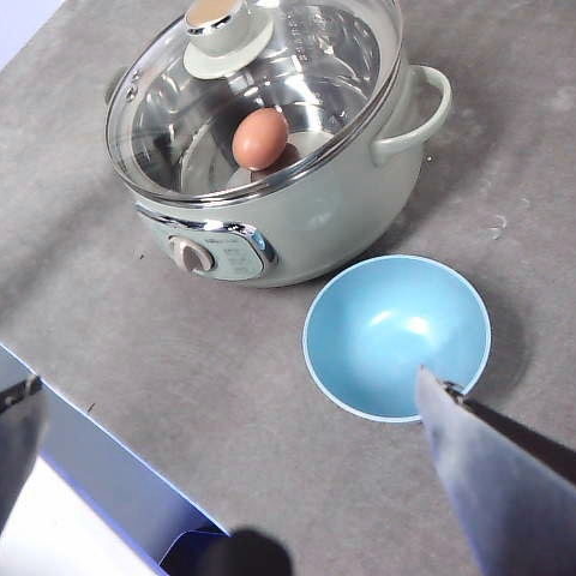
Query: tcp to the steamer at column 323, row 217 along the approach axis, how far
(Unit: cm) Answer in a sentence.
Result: The approach-axis offset between the TCP and the steamer at column 323, row 217 is 25.5cm.
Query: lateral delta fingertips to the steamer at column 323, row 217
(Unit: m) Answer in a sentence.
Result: With respect to the gripper tips, the lateral displacement of the steamer at column 323, row 217 is 0.061m right.
